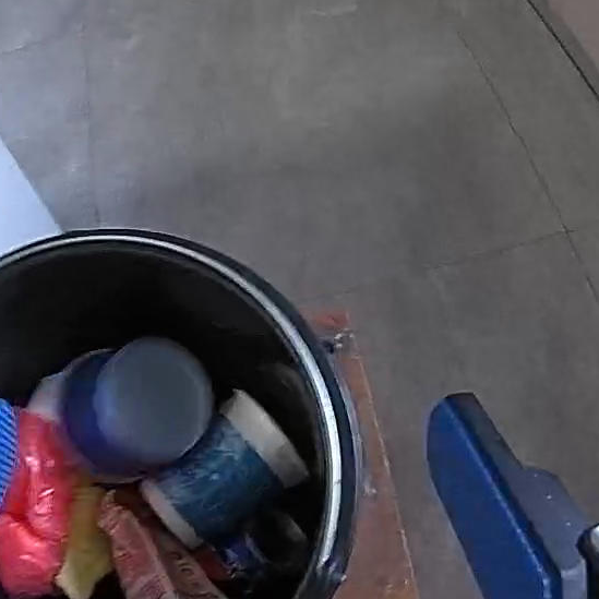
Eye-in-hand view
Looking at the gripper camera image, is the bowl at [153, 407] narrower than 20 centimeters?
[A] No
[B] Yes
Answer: [B]
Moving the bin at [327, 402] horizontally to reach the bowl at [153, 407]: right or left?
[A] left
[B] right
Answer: [A]
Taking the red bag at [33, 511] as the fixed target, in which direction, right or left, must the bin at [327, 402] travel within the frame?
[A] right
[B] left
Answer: [B]
